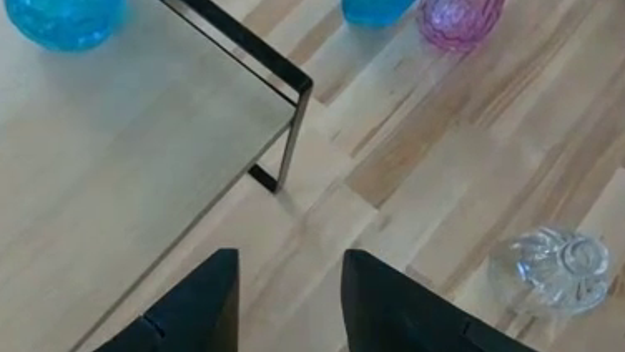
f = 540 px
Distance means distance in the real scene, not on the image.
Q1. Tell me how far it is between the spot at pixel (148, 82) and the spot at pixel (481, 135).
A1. Roughly 30.5 centimeters.

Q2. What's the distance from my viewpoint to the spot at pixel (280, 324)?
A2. Roughly 41.0 centimeters.

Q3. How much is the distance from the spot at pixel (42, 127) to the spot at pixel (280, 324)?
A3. Roughly 22.6 centimeters.

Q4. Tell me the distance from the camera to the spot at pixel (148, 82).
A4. Roughly 30.3 centimeters.

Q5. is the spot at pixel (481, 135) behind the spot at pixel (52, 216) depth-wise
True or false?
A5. True.

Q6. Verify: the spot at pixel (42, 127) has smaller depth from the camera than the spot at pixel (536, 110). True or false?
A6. True.

